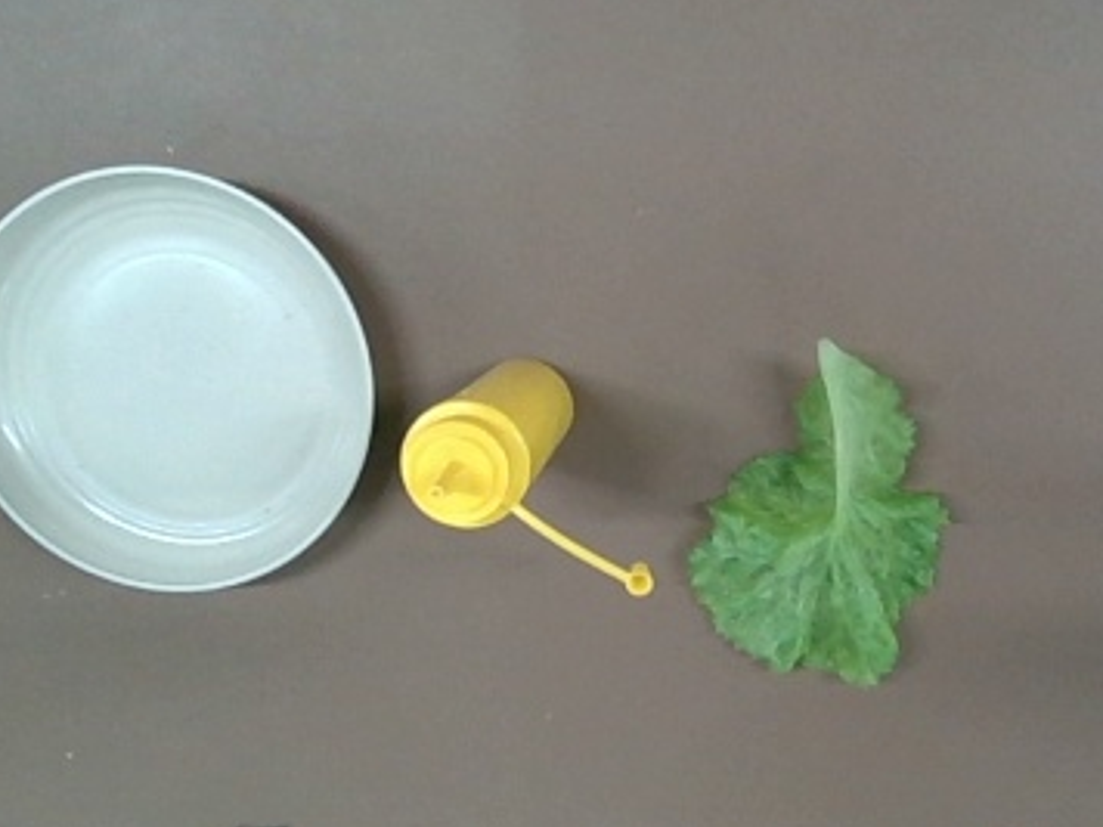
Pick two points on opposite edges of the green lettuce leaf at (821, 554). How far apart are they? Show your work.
True size ≈ 13.8 cm
Edge pixels: (756, 655), (909, 418)
Apparent size = sqrt((909 - 756)^2 + (655 - 418)^2) = 282 px
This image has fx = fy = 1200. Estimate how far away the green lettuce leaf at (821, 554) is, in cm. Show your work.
Distance = focal length * true size / apparent size = 1200 * 13.8 / 282 = 58.7 cm
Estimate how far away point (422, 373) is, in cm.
57.3
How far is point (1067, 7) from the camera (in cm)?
53.8
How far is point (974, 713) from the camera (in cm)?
60.5
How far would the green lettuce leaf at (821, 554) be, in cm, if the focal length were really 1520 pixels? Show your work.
Distance = focal length * true size / apparent size = 1520 * 13.8 / 282 = 74.4 cm
